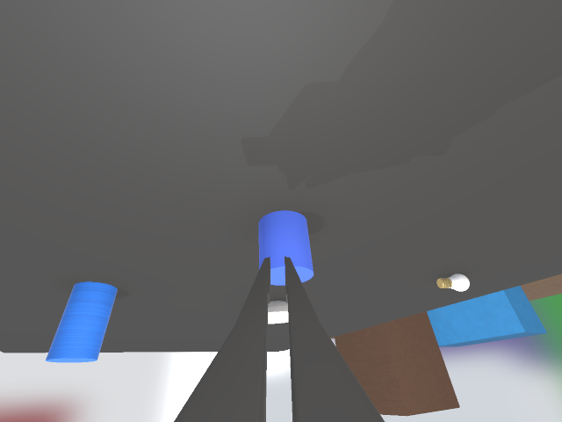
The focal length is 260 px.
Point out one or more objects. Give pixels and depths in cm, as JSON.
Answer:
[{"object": "bulb", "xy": [454, 282], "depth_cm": 37.2}, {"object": "cylinder", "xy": [285, 242], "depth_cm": 20.4}, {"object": "bowl", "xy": [277, 316], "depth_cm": 49.1}]

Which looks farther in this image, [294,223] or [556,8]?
[294,223]

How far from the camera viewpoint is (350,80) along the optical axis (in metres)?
0.13

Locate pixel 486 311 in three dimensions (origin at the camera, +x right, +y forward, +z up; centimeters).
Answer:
(136.2, 174.4, -66.5)

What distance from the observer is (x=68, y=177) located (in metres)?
0.17

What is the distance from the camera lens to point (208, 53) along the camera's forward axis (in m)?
0.12

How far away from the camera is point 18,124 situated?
138mm

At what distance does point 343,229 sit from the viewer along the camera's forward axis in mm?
253

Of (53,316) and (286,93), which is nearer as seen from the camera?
(286,93)

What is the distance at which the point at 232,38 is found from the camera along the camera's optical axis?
11.1 centimetres

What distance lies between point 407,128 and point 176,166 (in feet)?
0.47

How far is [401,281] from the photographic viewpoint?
0.40m

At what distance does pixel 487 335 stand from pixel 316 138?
220.9 cm

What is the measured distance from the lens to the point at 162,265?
0.986 feet

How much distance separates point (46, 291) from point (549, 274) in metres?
0.74

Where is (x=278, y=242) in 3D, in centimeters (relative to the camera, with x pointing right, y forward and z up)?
(-0.2, 20.5, -2.4)

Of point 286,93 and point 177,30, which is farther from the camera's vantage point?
point 286,93

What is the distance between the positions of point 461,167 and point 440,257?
0.18 metres
